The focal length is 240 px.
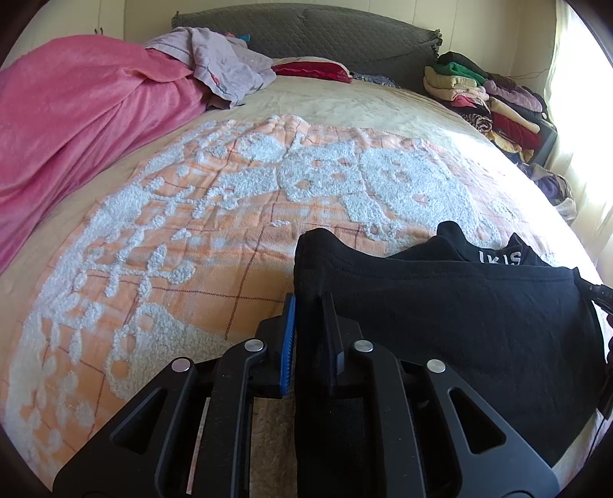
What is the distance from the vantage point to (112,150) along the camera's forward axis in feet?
0.95

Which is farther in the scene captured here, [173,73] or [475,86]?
[475,86]

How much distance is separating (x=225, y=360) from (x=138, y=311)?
0.11 m

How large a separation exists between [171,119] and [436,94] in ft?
5.42

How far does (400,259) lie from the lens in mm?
172

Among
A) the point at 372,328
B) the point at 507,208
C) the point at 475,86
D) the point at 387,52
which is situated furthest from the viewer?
the point at 387,52

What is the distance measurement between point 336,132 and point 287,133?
10.5 cm

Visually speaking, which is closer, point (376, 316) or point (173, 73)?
point (376, 316)

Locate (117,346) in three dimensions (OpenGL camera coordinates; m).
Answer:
(-0.128, -0.069, -0.110)

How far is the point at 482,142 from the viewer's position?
620 mm

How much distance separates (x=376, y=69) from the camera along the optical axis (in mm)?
1334

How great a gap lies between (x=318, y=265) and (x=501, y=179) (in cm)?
55.5

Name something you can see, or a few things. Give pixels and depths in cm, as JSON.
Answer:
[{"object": "bed", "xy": [229, 215], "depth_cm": 21.0}]

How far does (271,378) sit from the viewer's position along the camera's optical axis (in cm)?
6.3

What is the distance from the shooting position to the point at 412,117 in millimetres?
625

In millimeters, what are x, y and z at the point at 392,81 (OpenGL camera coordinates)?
(630, 1194, -1342)

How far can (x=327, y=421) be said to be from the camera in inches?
3.24

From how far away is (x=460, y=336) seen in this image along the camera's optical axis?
0.365 ft
